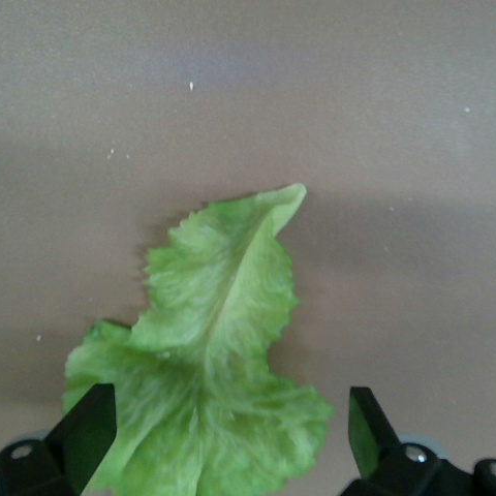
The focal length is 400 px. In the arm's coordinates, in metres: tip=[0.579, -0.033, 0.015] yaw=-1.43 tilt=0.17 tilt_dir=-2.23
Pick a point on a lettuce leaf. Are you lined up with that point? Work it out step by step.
Lettuce leaf: pixel (212, 426)
Where the gripper would land: (236, 395)
Offset right in the picture ≈ -0.011 m
Offset up in the picture ≈ -0.018 m
Picture right, in the arm's axes = (cos(yaw), sin(yaw)) = (cos(-1.43), sin(-1.43)) = (0.140, -0.990)
Picture up, in the arm's axes = (-sin(yaw), cos(yaw)) = (0.990, 0.140)
Move = offset right · picture right + offset up · picture up = -0.011 · (0.140, -0.990) + (-0.018) · (0.990, 0.140) = (-0.019, 0.008) m
Goal = tip + move = (0.579, -0.033) + (-0.019, 0.008) = (0.560, -0.025) m
Length of the move = √((-0.019)² + 0.008²) = 0.021 m
Lined up (within 0.02 m)? 0.021 ≥ 0.02, so no
